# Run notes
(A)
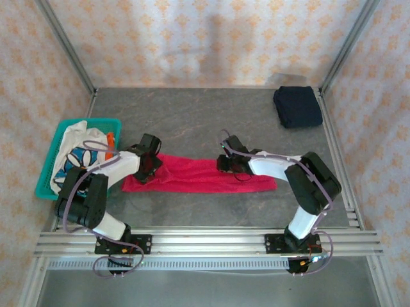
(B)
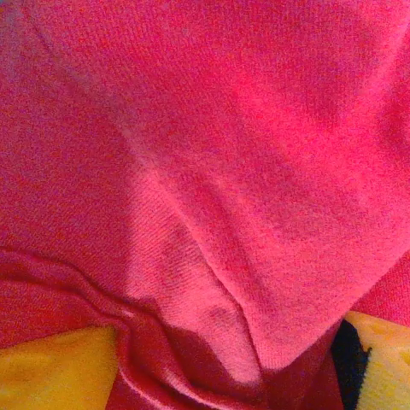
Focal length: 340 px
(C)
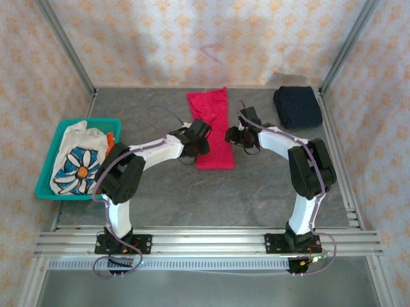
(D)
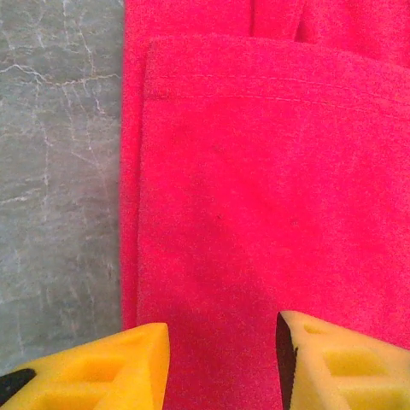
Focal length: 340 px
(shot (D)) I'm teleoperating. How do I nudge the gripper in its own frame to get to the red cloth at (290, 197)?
Move the gripper 2.5 centimeters right, 2.1 centimeters up and 4.3 centimeters forward.
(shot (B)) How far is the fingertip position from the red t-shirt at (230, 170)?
It's 4.6 centimeters.
